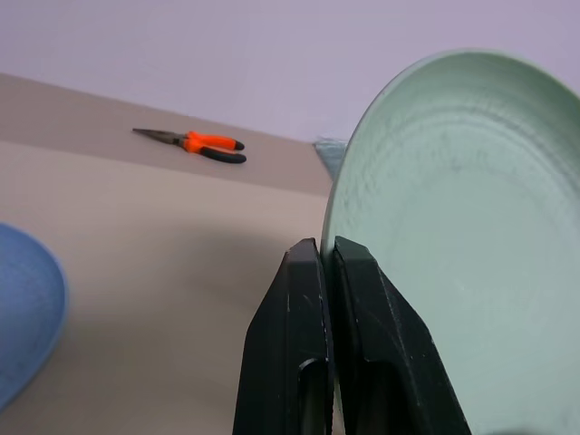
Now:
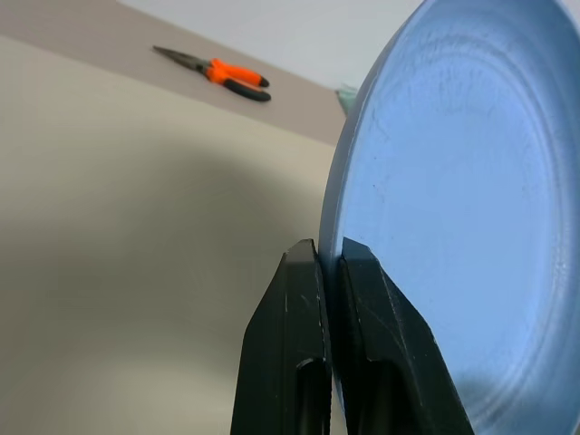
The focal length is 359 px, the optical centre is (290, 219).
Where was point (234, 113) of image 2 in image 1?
[211, 178]
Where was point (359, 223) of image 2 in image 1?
hidden
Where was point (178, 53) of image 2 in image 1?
[155, 130]
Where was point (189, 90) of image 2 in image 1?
[167, 162]
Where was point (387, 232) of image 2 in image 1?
hidden
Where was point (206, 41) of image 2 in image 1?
[183, 117]
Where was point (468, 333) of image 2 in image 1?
hidden
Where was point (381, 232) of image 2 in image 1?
hidden
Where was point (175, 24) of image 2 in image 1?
[153, 106]
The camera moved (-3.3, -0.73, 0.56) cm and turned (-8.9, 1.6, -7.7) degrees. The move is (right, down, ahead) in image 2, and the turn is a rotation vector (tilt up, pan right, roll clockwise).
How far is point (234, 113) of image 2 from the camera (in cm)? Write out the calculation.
In image 1: (211, 178)
Lens distortion: small
With the camera's turn undone = (211, 178) rotated by (8.9, -1.6, 7.7) degrees = (208, 108)
Parallax in x = 208 − 234 = -26 px
Pixels from centre = 208 − 290 = -82 px
Depth = (focal length × move right − pixels from centre × move ahead) ÷ parallax = (359 × (-3.3) − (-82) × 0.56) ÷ (-26) = (-1184.7 − (-45.92)) ÷ (-26) = -1138.78 ÷ (-26) = 43.8 cm
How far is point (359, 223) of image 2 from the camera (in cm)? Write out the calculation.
In image 1: hidden, so can't triangulate
Depth ≈ 11.4 cm
